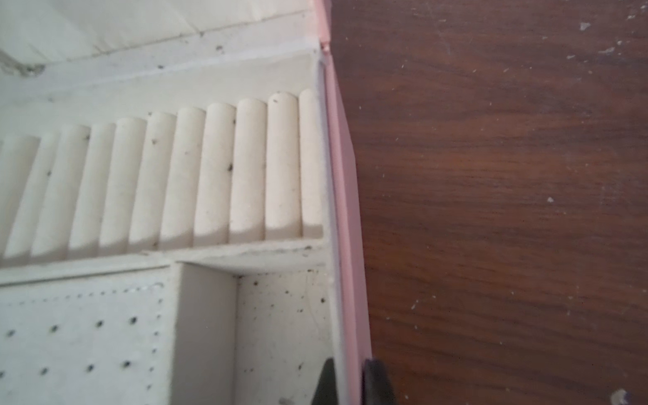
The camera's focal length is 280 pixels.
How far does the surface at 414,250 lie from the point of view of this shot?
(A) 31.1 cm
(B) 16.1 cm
(B)
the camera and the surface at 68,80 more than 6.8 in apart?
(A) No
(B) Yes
(A)
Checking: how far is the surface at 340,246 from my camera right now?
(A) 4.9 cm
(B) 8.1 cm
(B)
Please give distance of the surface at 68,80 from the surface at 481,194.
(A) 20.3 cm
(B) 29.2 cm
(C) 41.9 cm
(A)
